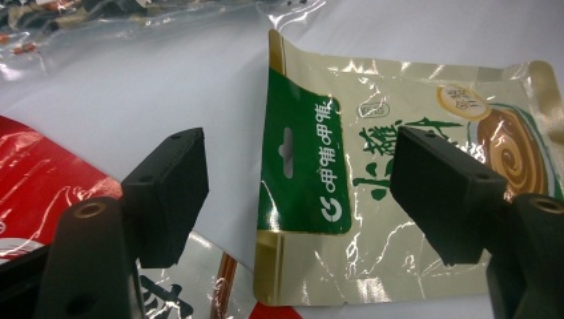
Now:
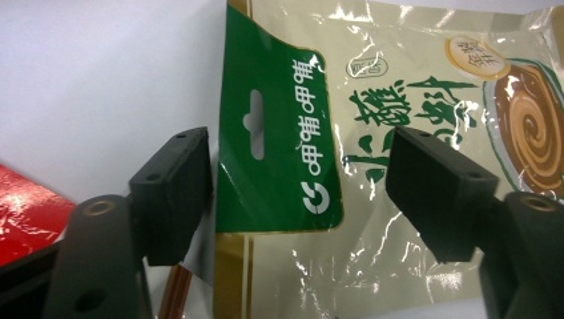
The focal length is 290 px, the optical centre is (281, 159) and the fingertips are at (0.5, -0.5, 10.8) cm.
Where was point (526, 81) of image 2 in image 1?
[504, 122]
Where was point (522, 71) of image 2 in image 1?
[501, 113]
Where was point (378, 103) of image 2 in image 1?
[381, 137]
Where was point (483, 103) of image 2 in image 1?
[467, 139]
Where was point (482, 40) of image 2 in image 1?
[469, 88]
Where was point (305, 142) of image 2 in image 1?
[323, 167]
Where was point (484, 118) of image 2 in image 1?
[468, 151]
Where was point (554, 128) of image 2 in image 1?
[529, 160]
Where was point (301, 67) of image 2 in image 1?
[321, 109]
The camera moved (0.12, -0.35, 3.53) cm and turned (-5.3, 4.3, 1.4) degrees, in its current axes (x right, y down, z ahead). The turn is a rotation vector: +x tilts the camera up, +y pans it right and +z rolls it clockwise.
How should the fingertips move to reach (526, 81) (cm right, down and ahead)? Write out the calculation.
Match in image 1: (504, 122)
Lens distortion: small
Without the rotation = (504, 122) rotated by (5.3, -4.3, -1.4) degrees = (473, 92)
Parallax in x = 473 - 526 = -53 px
Pixels from centre = 473 - 281 = 192 px
Depth = (focal length * move right - pixels from centre * move ahead) / parallax = (290 * 0.12 - 192 * 3.53) / (-53) = (34.8 - 677.76) / (-53) = -642.96 / (-53) = 12.1 cm
Right of the camera = (x - centre x) * depth / focal length = (526 - 281) * 12.1 / 290 = 10.2 cm
Down from the camera = (y - centre y) * depth / focal length = (81 - 159) * 12.1 / 290 = -3.3 cm
From the fingertips = (right, down, depth) - fingertips = (10.2, -3.3, 12.1) - (0.5, -0.5, 10.8) = (9.7, -2.8, 1.3) cm
Would closing now pinch that exact spot? no
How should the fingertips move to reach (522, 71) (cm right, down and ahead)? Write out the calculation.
Match in image 1: (501, 113)
Lens distortion: small
Without the rotation = (501, 113) rotated by (5.3, -4.3, -1.4) degrees = (471, 83)
Parallax in x = 471 - 522 = -51 px
Pixels from centre = 471 - 281 = 190 px
Depth = (focal length * move right - pixels from centre * move ahead) / parallax = (290 * 0.12 - 190 * 3.53) / (-51) = (34.8 - 670.7) / (-51) = -635.9 / (-51) = 12.5 cm
Right of the camera ≈ 10.5 cm
Down from the camera ≈ -3.9 cm
From the fingertips = (right, down, depth) - fingertips = (10.5, -3.9, 12.5) - (0.5, -0.5, 10.8) = (10.0, -3.4, 1.7) cm
Would closing now pinch that exact spot? no
